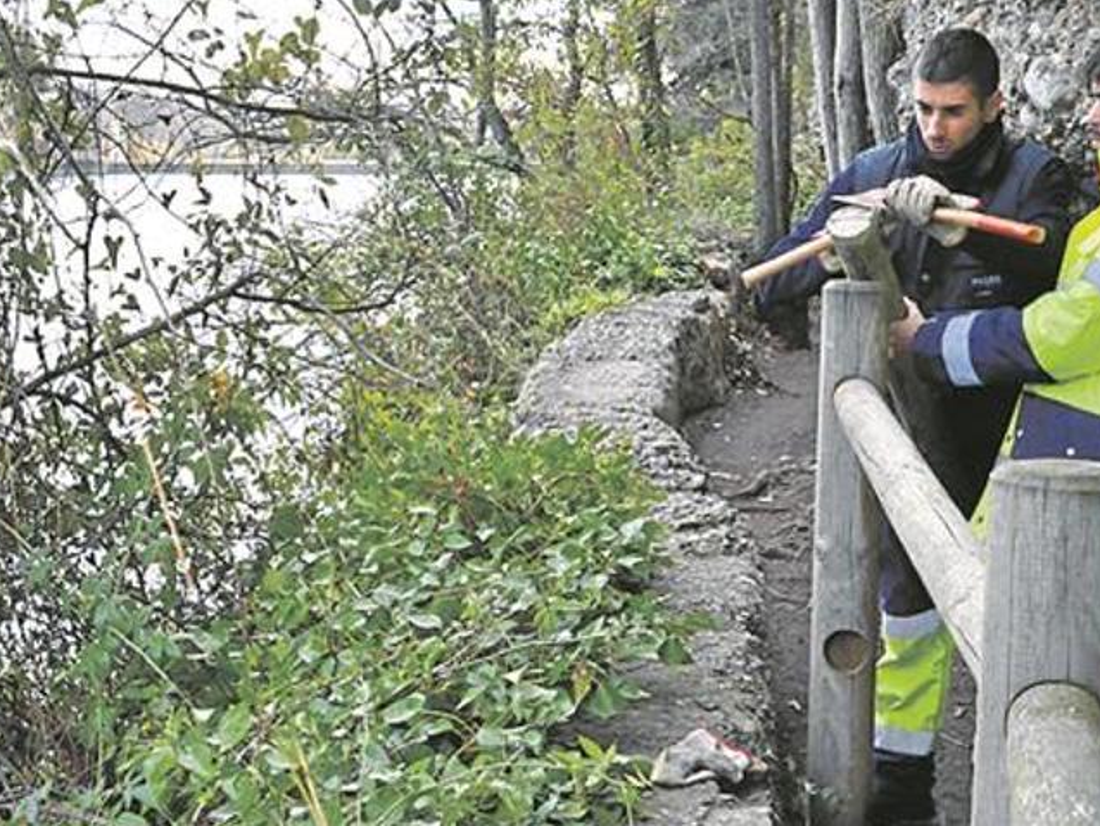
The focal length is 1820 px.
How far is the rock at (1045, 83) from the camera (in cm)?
779.7
